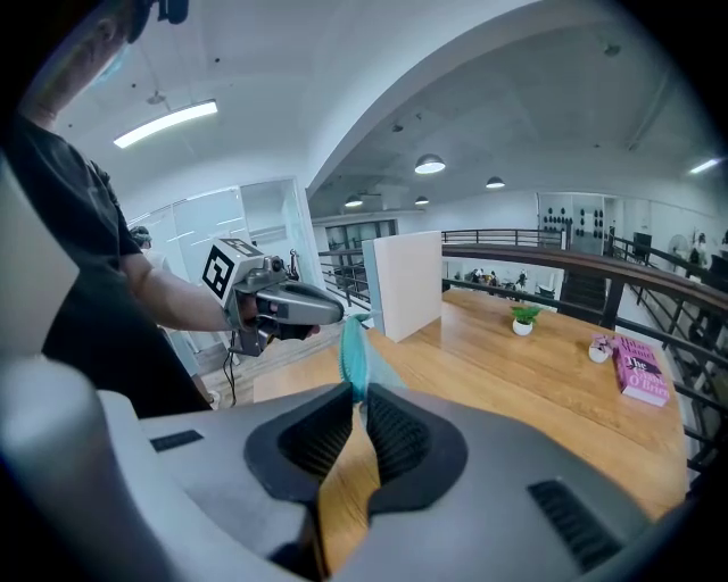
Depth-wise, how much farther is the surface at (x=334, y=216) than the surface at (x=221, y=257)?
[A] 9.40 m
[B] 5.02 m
B

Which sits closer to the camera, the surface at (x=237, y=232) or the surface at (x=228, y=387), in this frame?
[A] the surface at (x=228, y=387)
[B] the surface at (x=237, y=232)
A

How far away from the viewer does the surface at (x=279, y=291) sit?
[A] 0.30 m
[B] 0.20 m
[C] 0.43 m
B

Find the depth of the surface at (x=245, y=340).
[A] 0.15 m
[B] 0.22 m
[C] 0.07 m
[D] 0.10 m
B

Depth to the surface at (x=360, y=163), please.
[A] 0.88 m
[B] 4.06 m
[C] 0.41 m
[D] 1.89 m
B

